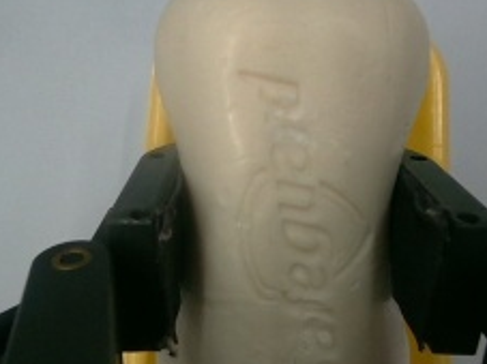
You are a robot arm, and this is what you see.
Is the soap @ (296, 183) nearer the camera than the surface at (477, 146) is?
Yes.
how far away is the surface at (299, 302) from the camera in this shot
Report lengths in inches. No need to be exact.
3 inches.
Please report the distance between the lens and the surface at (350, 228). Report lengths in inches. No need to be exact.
3 inches.
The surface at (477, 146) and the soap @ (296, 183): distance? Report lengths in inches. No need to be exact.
6 inches.
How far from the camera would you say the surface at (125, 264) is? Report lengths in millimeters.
66 millimeters.
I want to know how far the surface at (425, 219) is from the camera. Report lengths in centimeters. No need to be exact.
7 centimeters.
